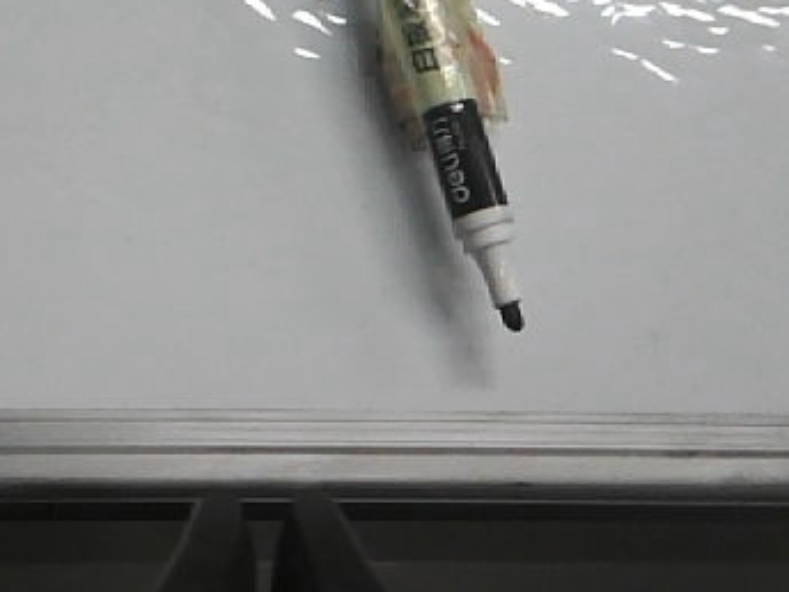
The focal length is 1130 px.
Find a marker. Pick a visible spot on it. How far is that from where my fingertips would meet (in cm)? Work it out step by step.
Where the fingertips would meet: at (263, 576), depth ≈ 11.6 cm
Marker: at (427, 47), depth ≈ 28.0 cm
Ahead = object depth − fingertip depth = 28.0 − 11.6 = 16.4 cm
Right of the fingertips ≈ 4.0 cm
Down from the fingertips ≈ -8.5 cm
Straight-line distance = √(ahead² + right² + down²) = √(16.4² + 4.0² + (-8.5)²) = 18.9 cm
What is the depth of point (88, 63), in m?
0.300
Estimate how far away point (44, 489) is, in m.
0.267
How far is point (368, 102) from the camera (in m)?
0.304
